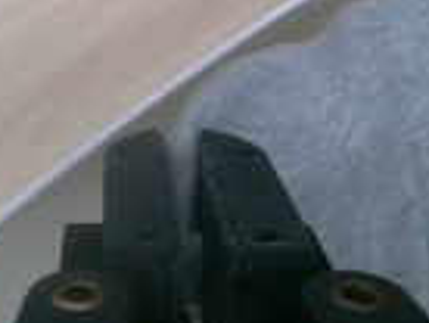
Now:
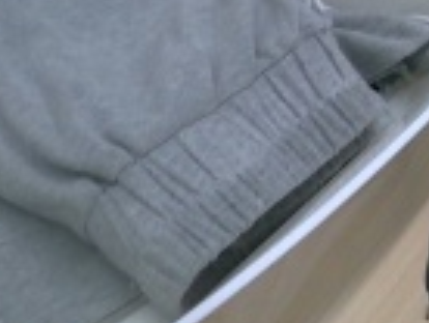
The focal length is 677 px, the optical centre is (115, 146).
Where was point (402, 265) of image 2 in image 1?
out of view
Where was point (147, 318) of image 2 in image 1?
out of view
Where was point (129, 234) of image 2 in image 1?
out of view
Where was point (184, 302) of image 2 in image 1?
out of view
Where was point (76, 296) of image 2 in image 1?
out of view
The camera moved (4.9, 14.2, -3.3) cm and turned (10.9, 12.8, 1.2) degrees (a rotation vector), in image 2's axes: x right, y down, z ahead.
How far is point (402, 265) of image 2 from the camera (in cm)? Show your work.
Match in image 1: out of view, so can't triangulate
Depth by eye ≈ 28.5 cm
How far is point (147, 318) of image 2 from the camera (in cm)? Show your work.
Match in image 1: out of view, so can't triangulate
Depth by eye ≈ 24.8 cm
